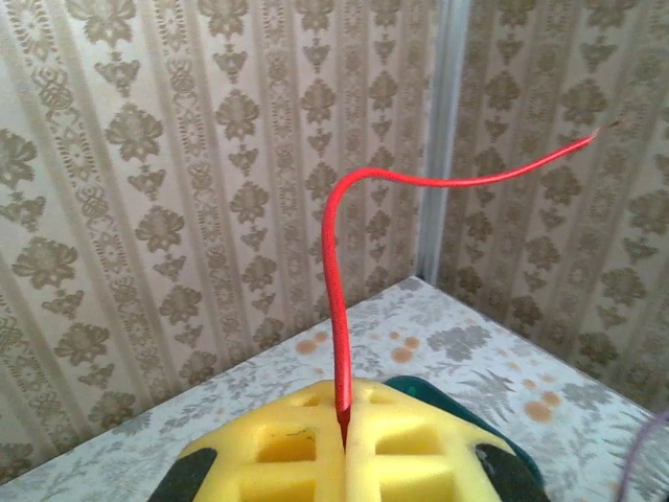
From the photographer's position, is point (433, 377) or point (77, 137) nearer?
point (77, 137)

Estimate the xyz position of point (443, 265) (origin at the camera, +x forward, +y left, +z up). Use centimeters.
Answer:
(97.6, -25.3, -3.2)

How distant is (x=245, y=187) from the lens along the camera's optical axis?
63.4 cm

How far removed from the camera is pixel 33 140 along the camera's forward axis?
44.8cm

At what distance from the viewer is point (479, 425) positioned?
1.813 ft

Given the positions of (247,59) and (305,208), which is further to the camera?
(305,208)

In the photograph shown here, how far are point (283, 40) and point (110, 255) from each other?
1.265 feet

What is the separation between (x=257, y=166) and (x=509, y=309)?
23.50 inches

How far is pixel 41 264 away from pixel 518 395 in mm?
725

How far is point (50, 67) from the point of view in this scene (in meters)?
0.433

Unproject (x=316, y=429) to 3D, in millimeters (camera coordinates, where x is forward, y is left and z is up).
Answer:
(71, 4, -31)

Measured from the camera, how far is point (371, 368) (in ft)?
2.398

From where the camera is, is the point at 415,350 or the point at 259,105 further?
the point at 415,350

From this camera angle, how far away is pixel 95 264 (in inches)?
21.27

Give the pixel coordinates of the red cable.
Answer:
(333, 272)

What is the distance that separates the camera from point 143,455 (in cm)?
59.2

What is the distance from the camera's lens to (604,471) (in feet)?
1.835

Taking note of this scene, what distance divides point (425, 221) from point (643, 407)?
1.738 feet
